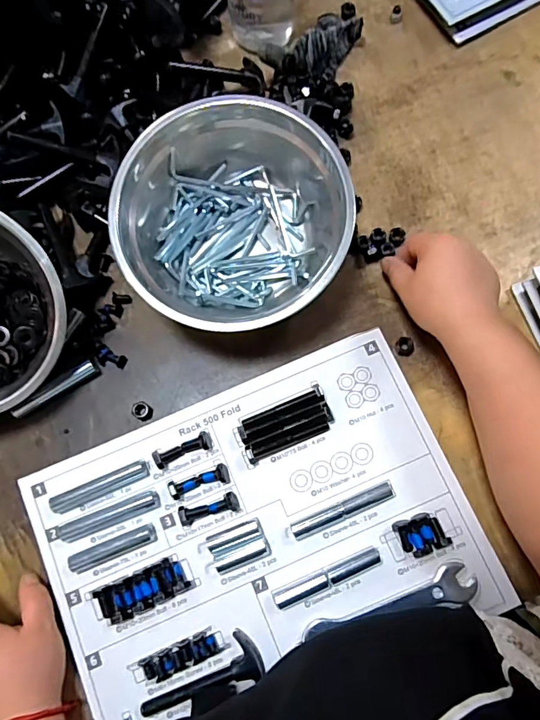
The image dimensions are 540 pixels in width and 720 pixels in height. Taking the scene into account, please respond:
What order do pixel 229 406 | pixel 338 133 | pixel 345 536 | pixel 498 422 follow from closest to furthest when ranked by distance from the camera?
pixel 498 422
pixel 345 536
pixel 229 406
pixel 338 133

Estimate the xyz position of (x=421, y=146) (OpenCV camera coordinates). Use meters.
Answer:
(0.166, -0.229, 0.524)

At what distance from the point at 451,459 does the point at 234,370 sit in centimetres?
22.3

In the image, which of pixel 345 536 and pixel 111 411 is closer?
pixel 345 536

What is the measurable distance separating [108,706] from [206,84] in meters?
0.623

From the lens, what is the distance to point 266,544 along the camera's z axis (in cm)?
40.2

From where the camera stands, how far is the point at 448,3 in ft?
1.802

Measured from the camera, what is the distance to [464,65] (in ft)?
1.811

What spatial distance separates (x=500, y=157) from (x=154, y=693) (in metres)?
0.621

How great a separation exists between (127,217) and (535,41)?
0.508 m

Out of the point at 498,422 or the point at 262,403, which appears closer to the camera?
the point at 498,422

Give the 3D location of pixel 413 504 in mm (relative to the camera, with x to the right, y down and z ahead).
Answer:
(131, 133, 406)

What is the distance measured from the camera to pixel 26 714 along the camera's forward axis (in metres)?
0.338

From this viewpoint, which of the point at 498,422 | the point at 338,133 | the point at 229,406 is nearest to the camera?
the point at 498,422

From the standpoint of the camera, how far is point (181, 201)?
48.4cm

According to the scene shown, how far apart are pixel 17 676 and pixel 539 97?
75.8cm

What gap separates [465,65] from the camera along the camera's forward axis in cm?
55.2

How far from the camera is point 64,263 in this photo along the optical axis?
477mm

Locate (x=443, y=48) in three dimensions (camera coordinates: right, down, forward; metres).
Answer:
(0.198, -0.352, 0.560)

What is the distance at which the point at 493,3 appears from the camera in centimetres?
55.7

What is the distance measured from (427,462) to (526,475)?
102 mm

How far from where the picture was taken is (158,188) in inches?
18.36

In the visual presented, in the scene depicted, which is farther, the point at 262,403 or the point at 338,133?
the point at 338,133
